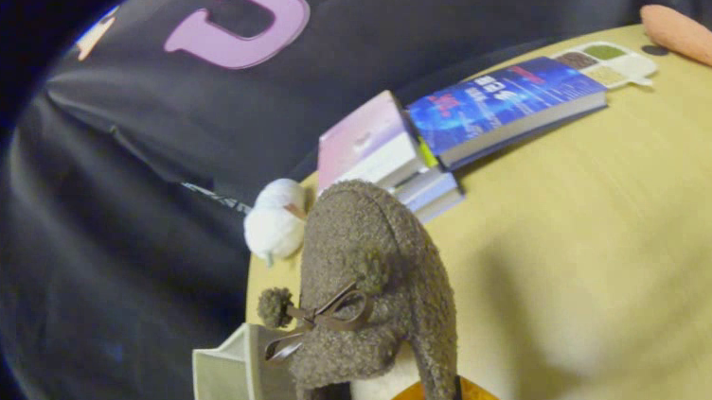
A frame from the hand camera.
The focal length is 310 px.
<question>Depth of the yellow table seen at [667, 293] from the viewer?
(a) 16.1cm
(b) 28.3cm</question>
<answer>(a) 16.1cm</answer>
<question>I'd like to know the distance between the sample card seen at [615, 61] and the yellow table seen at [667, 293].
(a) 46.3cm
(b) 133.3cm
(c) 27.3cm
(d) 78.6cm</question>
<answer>(a) 46.3cm</answer>
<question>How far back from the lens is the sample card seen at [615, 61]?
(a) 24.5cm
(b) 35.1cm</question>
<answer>(b) 35.1cm</answer>
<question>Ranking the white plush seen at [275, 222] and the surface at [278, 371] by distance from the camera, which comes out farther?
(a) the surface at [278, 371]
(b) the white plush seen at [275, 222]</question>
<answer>(b) the white plush seen at [275, 222]</answer>
